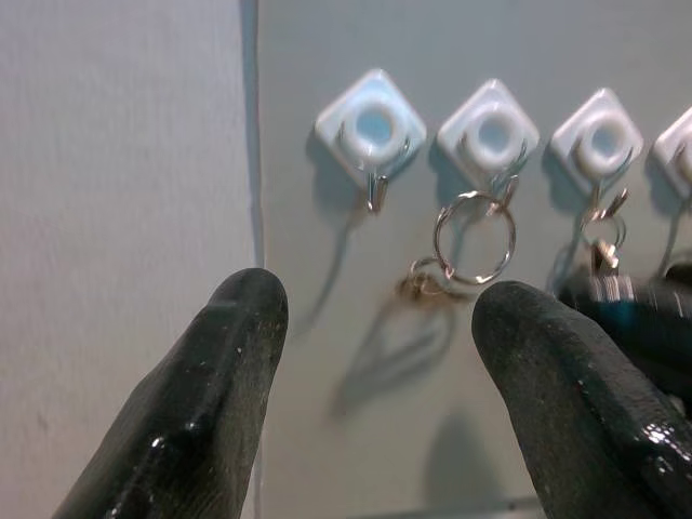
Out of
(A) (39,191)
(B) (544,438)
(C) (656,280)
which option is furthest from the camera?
(C) (656,280)

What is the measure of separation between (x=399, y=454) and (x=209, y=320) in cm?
18.0

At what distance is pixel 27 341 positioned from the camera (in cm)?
18.8

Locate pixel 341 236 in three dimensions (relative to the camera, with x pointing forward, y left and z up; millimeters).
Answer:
(198, 3, 10)

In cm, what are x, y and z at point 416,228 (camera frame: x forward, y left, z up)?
(20.2, -3.2, 1.4)

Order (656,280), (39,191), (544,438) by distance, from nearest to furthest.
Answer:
(544,438), (39,191), (656,280)

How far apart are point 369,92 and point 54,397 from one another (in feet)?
0.621

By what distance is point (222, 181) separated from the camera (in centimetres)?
18.8

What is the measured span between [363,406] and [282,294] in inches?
5.28

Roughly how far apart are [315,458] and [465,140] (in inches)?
6.53

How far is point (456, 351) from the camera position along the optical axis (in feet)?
0.713

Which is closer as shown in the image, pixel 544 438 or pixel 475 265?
pixel 544 438

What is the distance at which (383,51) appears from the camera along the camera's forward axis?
0.612 ft

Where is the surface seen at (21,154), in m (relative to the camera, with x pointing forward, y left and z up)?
(0.176, 0.130, 0.042)

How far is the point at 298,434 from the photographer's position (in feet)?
0.699

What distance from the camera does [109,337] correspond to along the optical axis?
19.2 centimetres

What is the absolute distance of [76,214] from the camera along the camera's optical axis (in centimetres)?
18.2

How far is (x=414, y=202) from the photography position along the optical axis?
20.0 centimetres

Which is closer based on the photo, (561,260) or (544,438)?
(544,438)

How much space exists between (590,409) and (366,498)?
195 mm

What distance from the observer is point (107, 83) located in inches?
6.94

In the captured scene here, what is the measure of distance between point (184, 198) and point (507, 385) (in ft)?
0.492
